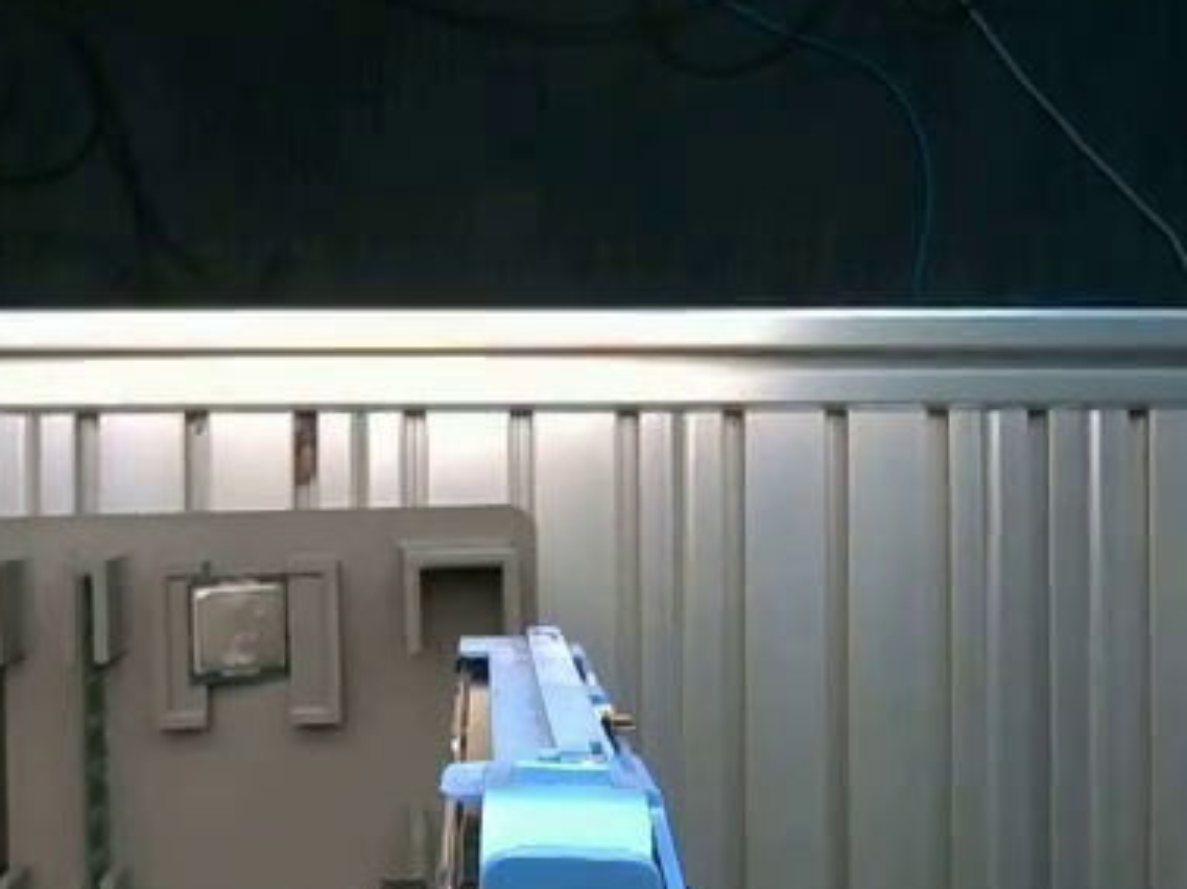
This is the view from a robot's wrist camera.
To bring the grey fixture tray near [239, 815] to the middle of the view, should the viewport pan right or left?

left

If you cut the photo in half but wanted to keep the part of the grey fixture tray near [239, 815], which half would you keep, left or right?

left

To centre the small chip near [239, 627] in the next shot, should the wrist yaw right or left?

left

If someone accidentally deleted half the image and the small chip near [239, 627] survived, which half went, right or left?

right

